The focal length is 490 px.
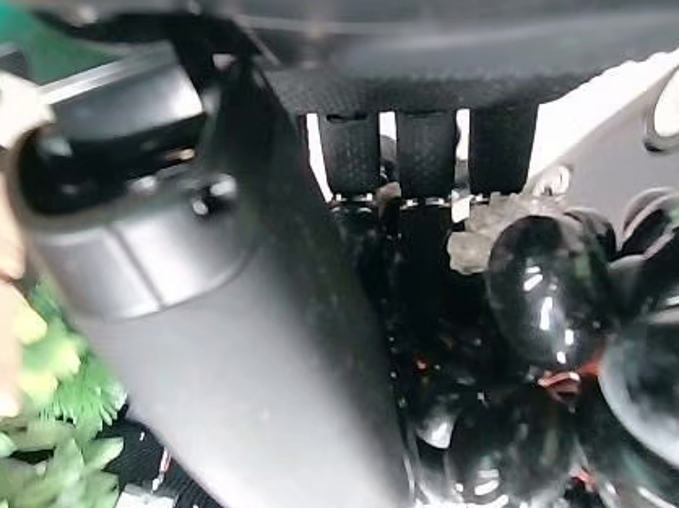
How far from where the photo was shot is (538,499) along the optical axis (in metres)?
0.082

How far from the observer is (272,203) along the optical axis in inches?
2.32

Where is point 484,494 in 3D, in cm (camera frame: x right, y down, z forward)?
(2.5, 4.2, 8.5)

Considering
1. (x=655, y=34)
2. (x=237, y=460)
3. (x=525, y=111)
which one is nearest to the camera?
(x=655, y=34)

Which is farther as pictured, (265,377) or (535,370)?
(535,370)

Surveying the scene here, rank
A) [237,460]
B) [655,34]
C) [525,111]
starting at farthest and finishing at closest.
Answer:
[525,111] → [237,460] → [655,34]

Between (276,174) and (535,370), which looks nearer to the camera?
(276,174)

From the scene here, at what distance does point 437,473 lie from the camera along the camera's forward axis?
9.5 centimetres

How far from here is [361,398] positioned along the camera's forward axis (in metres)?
0.081

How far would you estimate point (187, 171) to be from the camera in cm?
5.3

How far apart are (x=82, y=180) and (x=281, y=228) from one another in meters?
0.023

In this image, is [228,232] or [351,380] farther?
[351,380]

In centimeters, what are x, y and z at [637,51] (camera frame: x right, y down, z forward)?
(3.5, -2.4, 5.7)

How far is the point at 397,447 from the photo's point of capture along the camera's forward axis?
9.2cm

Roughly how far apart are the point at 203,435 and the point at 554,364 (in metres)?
0.059

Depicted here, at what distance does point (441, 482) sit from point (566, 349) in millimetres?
36

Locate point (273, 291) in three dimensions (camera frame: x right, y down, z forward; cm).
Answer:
(-0.8, 0.5, 6.1)

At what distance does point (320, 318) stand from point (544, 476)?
4.9 cm

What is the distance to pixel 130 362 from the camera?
0.209 feet

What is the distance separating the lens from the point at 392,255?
118mm

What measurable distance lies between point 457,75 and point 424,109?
0.076 feet

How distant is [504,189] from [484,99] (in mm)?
54

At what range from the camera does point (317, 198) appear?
0.072 m
